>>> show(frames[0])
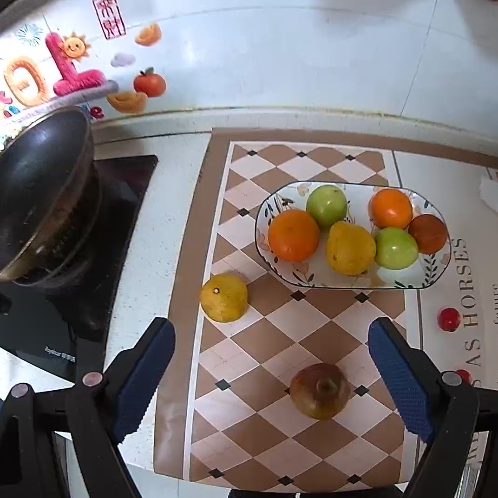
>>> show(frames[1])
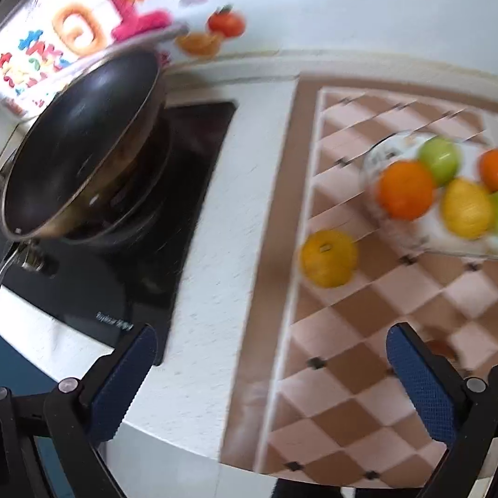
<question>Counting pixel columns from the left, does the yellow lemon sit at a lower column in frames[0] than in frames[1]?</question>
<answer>yes</answer>
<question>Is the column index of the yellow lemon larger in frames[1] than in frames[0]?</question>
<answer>yes</answer>
